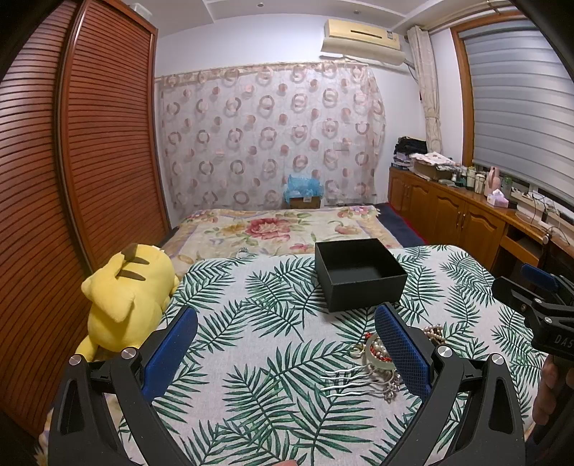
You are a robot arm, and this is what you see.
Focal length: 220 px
- is the point located at (x=350, y=380) further away than 0.14 meters from cam
- yes
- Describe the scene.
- A bedroom has a bed covered in leaf-patterned fabric, with a black bin and a small pile of jewelry-like items on it. A yellow plush toy sits to the left near tall reddish-brown louvered doors, and wooden cabinets line the right side below a window. Black gripper fingers with blue pads reach in from the bottom and right edges.
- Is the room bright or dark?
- Bright and evenly lit.
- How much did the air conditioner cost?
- The photo can't tell me that.
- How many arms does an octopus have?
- Eight.
